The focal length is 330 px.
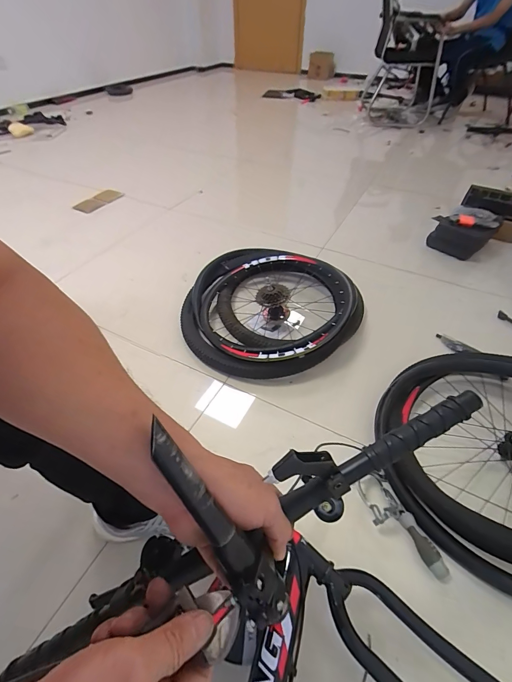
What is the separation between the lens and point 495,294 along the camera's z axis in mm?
1130

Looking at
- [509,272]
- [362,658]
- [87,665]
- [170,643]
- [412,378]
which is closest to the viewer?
[87,665]

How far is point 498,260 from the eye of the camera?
128.2 cm

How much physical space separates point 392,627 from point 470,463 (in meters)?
0.367

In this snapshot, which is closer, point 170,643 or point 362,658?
point 170,643

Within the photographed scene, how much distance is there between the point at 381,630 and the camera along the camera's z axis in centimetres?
56.0

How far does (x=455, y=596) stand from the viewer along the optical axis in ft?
1.938

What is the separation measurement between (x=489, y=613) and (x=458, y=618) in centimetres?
5.8

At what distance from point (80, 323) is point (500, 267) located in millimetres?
1450

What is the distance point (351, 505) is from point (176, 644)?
56.1 centimetres

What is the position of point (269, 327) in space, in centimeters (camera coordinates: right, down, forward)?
(4.5, -4.5, 107.1)

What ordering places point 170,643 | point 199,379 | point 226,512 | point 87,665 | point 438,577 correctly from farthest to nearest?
point 199,379 → point 438,577 → point 226,512 → point 170,643 → point 87,665

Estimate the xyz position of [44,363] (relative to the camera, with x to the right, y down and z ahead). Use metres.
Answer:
(-0.156, 0.016, 0.244)

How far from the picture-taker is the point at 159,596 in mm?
260

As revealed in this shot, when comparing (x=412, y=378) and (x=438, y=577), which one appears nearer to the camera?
(x=438, y=577)

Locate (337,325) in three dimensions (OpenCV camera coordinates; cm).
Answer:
(22.2, -4.2, 90.1)

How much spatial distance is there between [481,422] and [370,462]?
569 millimetres

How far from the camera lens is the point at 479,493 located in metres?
0.705

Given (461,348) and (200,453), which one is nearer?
(200,453)

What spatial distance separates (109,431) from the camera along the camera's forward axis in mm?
260

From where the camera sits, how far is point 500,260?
1.272 meters

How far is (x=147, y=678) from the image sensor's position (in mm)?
194

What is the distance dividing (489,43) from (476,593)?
2.474m
